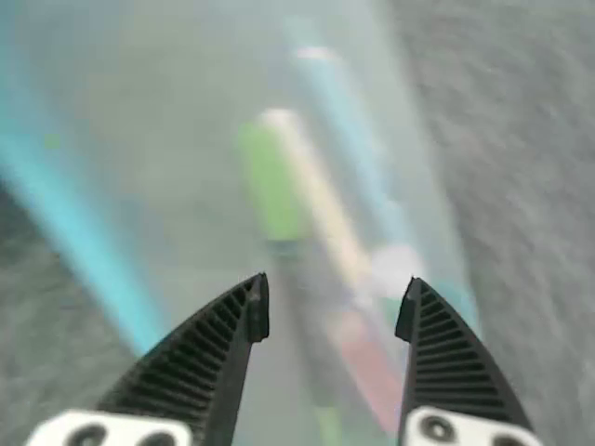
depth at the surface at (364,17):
22 centimeters
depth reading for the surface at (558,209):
23 centimeters
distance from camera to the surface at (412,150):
22 centimeters
